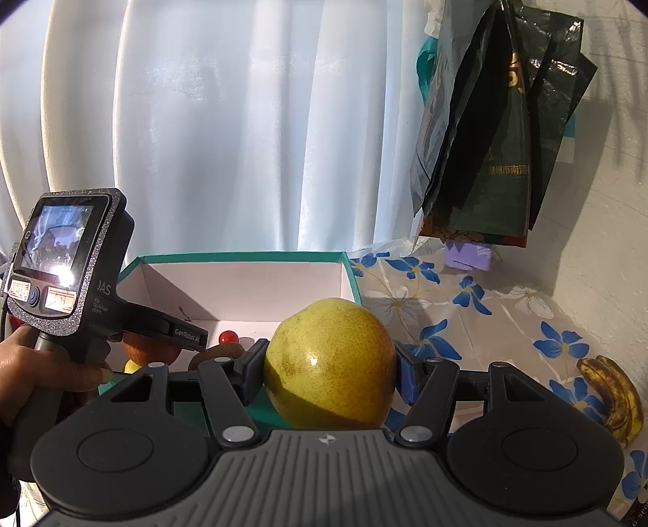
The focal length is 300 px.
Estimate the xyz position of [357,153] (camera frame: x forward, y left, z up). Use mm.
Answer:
(509, -54, 215)

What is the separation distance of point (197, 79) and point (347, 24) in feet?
0.871

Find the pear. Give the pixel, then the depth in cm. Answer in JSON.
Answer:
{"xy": [330, 360], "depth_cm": 9.9}

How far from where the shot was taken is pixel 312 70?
1.405 ft

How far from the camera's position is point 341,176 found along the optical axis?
53.1cm

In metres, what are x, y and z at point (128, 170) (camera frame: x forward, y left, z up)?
(0.398, 0.326, 0.170)

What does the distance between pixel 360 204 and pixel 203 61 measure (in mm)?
388

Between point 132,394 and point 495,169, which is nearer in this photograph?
point 132,394

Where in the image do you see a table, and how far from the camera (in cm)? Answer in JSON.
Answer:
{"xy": [506, 324], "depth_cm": 40.9}

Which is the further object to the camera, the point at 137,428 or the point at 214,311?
the point at 214,311

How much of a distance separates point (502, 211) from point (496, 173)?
4.8cm

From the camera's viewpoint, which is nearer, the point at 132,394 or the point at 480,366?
the point at 132,394

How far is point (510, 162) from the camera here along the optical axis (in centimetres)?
29.0

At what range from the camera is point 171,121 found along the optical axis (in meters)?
0.397

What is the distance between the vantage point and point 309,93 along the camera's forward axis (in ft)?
1.473

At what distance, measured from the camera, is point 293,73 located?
0.424 meters

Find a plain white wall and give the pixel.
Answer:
(608, 243)

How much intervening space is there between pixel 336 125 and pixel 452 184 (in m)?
0.236

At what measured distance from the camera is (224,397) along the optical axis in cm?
7.0

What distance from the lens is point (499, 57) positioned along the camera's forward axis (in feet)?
0.776
